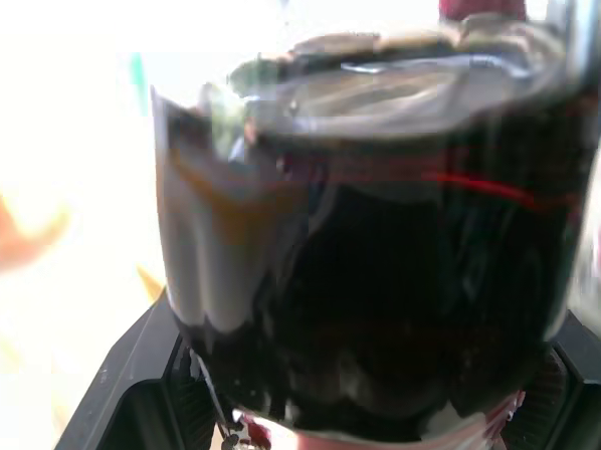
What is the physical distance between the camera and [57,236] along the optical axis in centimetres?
41.9

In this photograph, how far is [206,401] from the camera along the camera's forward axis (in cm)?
6.6

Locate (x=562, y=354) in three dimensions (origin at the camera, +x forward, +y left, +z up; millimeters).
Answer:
(64, -43, -21)

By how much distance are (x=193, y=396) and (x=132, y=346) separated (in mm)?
13

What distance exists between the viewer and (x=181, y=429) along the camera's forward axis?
0.215 feet

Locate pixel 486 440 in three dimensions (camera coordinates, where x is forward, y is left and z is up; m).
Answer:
(0.070, -0.034, -0.039)

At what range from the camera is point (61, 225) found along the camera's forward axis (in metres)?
0.433

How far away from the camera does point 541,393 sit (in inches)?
2.54

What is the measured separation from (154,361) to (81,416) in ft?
0.039

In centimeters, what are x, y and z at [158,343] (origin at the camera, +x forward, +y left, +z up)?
(6.6, 2.4, -2.0)

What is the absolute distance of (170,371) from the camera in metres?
0.063

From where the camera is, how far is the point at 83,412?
2.28 inches

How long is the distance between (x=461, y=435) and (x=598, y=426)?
20mm

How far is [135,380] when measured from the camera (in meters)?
0.060

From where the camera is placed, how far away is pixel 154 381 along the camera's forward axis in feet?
0.199
